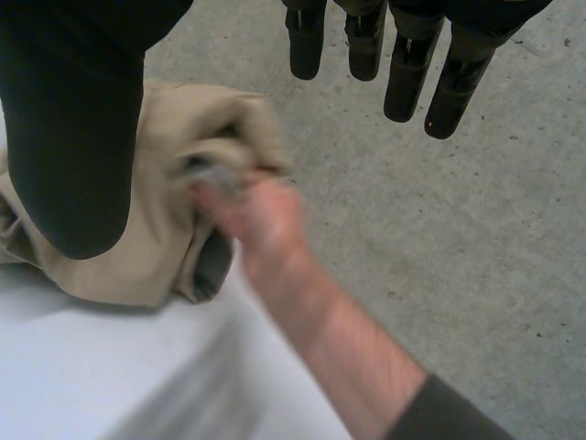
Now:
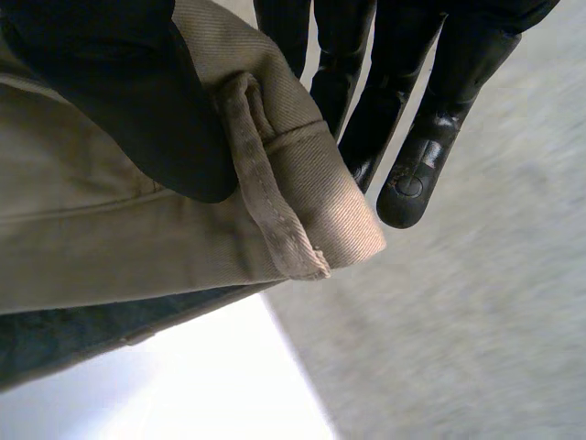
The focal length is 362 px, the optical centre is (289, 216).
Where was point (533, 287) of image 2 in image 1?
[560, 149]
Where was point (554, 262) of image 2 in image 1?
[570, 114]
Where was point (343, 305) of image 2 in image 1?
[378, 255]
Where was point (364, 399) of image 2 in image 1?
[440, 340]
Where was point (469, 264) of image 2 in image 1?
[486, 156]
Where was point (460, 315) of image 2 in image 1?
[499, 211]
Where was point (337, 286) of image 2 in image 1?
[364, 237]
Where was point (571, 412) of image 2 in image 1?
out of view
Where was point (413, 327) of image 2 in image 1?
[457, 245]
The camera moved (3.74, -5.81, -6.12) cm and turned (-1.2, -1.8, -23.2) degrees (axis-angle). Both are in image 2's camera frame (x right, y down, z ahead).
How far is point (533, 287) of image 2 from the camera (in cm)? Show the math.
Match in image 1: (560, 149)
Lens distortion: small
Corrected for the turn = (560, 149) rotated by (1.2, 1.8, 23.2) degrees = (584, 257)
Shift in x = 584 - 533 = 51 px
Pixels from centre = 584 - 289 = 295 px
Depth = (focal length · move right - pixels from centre · move ahead) / shift = (362 · 3.74 - 295 · (-6.12)) / 51 = (1353.88 - (-1805.4)) / 51 = 3159.28 / 51 = 61.9 cm
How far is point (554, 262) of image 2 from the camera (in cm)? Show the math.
Match in image 1: (570, 114)
Lens distortion: small
Corrected for the turn = (570, 114) rotated by (1.2, 1.8, 23.2) degrees = (609, 228)
Shift in x = 609 - 554 = 55 px
Pixels from centre = 609 - 289 = 320 px
Depth = (focal length · move right - pixels from centre · move ahead) / shift = (362 · 3.74 - 320 · (-6.12)) / 55 = (1353.88 - (-1958.4)) / 55 = 3312.28 / 55 = 60.2 cm
